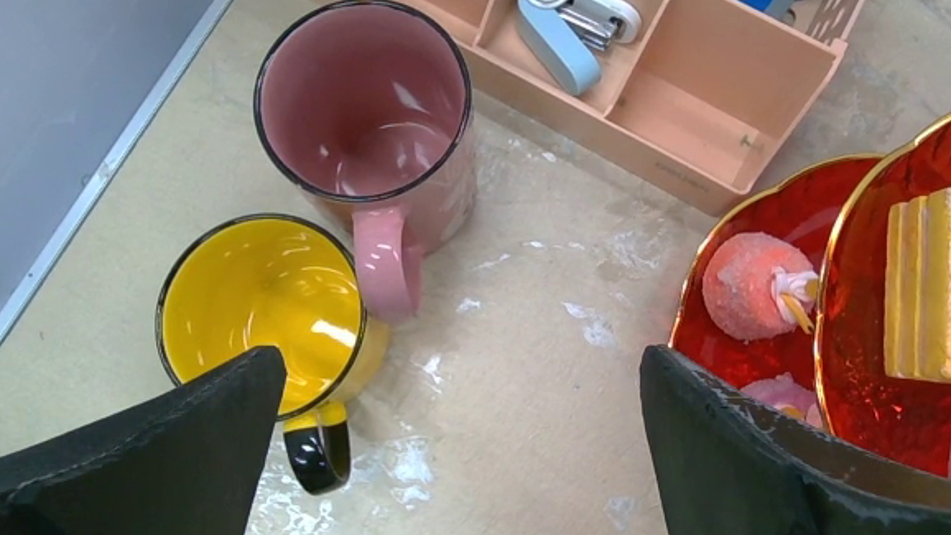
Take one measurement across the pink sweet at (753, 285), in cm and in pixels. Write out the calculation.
True size ≈ 5.3 cm
Edges: (739, 337), (768, 236)
Apparent size = sqrt((768 - 739)^2 + (337 - 236)^2) = 105 px
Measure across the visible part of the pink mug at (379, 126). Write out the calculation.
True size ≈ 12.7 cm
Edges: (307, 14), (450, 236)
Apparent size = sqrt((450 - 307)^2 + (236 - 14)^2) = 264 px
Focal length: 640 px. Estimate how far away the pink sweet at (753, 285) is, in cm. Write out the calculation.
Depth = focal length * true size / apparent size = 640 * 5.3 / 105 = 32.3 cm
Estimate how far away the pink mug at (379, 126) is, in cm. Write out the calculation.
Depth = focal length * true size / apparent size = 640 * 12.7 / 264 = 30.8 cm
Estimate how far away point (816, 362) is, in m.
0.21
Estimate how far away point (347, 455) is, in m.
0.30
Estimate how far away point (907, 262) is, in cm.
22.0
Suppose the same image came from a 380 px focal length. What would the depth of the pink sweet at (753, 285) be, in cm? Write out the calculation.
Depth = focal length * true size / apparent size = 380 * 5.3 / 105 = 19.2 cm
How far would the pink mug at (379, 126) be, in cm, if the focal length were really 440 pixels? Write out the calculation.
Depth = focal length * true size / apparent size = 440 * 12.7 / 264 = 21.2 cm
